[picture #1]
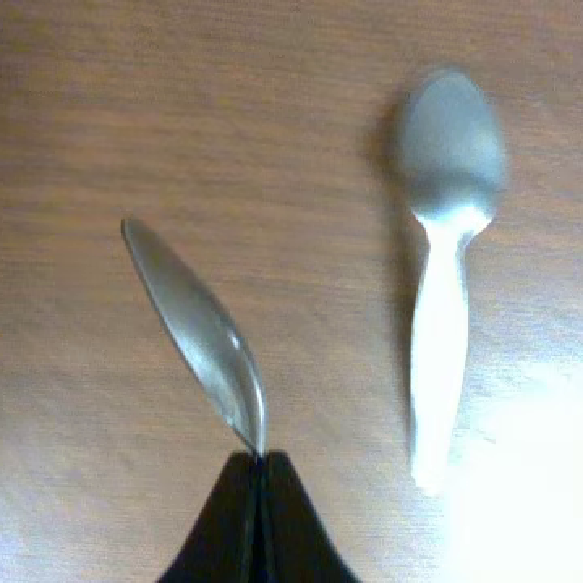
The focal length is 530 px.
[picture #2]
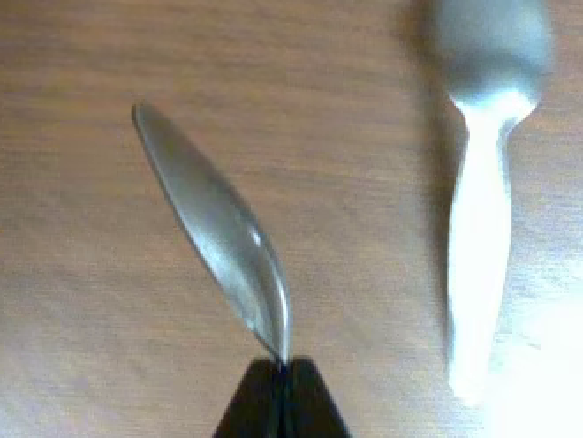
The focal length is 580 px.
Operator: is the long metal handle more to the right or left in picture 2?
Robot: Right
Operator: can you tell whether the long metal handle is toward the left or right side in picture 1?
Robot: Right
